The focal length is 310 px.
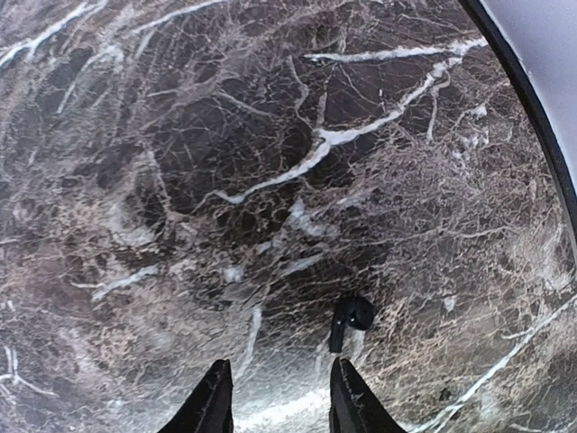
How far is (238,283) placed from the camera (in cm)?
14.5

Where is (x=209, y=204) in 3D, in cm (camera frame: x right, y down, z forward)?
(-3.4, -0.6, 14.6)

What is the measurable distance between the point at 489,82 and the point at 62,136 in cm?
25.7

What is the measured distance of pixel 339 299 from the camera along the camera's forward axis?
14.2cm

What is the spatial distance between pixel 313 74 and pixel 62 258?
17.4cm

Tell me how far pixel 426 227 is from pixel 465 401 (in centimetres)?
10.9

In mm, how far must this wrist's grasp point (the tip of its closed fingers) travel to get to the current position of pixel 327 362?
57

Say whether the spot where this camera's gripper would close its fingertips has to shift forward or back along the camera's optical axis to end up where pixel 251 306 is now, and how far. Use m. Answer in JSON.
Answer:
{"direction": "forward", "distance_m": 0.050}

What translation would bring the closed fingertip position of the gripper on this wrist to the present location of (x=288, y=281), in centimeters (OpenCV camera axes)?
(0.4, -2.2, 5.0)

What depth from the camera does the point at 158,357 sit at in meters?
0.15

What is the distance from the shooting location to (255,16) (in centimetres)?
14.8

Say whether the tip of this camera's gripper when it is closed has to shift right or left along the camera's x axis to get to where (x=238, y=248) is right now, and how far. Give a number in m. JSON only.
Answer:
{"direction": "left", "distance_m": 0.020}

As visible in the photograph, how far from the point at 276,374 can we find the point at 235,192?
93 millimetres

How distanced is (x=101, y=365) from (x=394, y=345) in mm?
165

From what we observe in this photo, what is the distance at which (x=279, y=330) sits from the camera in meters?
0.14

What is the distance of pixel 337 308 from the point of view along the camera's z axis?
0.14 metres

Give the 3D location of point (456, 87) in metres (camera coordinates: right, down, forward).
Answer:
(0.098, -0.072, 0.142)

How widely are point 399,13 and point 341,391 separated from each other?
0.19m

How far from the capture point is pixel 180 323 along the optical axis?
146 millimetres

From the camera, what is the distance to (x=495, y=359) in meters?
0.14

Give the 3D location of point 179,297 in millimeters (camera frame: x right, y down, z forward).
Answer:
(-50, 40, 146)

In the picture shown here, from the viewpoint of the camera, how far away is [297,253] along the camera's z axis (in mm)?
144
